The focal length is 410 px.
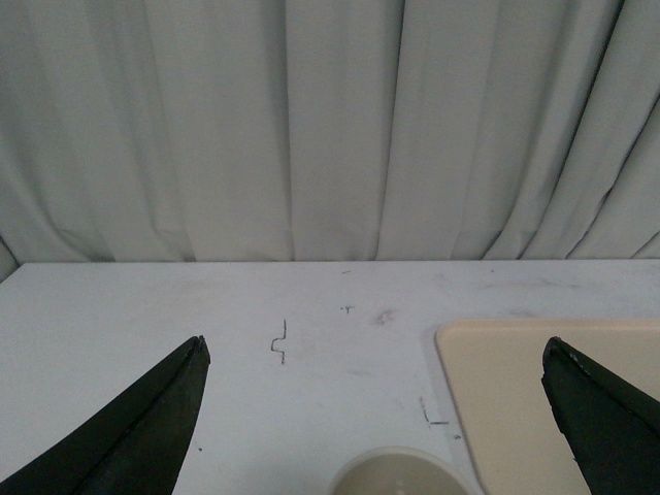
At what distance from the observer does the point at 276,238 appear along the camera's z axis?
57.0 centimetres

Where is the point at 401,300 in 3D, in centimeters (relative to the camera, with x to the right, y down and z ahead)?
(9.3, 6.1, 53.1)

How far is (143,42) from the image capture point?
16.83 inches

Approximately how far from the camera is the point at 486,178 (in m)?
0.524

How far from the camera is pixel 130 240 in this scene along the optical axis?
570 millimetres

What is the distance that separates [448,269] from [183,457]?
546 millimetres

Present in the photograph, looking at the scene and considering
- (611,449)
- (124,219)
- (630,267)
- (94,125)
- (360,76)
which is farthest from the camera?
(630,267)

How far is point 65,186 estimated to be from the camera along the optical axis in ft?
1.727

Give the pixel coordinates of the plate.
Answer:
(516,403)

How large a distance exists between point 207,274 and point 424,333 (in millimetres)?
308

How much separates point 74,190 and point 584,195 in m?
0.660

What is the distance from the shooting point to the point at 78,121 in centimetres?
46.3

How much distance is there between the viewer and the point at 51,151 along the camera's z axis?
49.6 cm

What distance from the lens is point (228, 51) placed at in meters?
0.422

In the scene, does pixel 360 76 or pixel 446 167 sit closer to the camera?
pixel 360 76

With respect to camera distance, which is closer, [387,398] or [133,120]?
[387,398]

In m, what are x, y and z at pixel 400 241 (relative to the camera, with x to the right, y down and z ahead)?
(0.099, -0.016, 0.576)

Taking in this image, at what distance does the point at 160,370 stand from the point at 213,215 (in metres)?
0.476
